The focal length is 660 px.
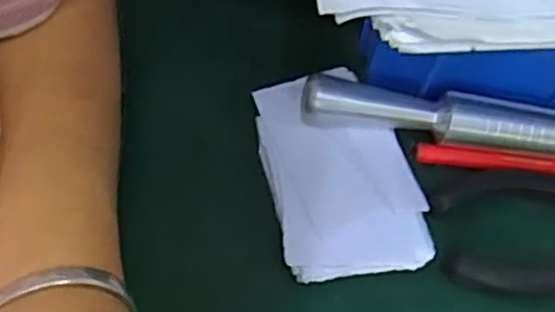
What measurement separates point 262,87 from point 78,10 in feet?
0.32

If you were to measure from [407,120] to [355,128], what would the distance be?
0.02m

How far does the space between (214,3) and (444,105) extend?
0.13 m

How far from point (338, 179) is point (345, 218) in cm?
1.8

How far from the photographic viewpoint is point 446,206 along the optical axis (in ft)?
0.95

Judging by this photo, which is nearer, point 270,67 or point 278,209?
point 278,209

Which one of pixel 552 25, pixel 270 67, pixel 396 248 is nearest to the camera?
pixel 552 25

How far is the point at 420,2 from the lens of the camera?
0.23 m

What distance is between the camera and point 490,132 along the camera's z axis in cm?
29.8

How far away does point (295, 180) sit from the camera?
0.29 meters

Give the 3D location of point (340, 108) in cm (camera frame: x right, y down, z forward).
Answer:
(2.7, -2.2, 29.6)

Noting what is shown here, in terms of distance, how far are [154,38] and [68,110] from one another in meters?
0.11

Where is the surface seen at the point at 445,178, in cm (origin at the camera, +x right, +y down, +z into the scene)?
(7.2, 0.9, 30.1)

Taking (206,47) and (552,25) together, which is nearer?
(552,25)

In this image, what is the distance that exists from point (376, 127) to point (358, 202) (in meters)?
0.04

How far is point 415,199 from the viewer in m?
0.29

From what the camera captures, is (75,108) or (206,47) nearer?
(75,108)

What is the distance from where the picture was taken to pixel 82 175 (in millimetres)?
224

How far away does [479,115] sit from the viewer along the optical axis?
0.30m

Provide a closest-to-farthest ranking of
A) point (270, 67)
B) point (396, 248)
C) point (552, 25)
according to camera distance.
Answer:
point (552, 25)
point (396, 248)
point (270, 67)

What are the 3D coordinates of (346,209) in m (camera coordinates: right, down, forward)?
(0.028, 0.022, 0.283)

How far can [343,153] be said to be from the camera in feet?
0.97

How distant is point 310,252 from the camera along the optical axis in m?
0.27
